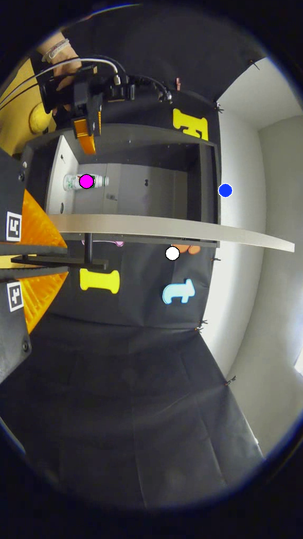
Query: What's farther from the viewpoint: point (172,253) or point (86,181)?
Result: Point (172,253).
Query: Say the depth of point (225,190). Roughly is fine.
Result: 47 in.
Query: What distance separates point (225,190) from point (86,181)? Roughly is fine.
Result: 49 in.
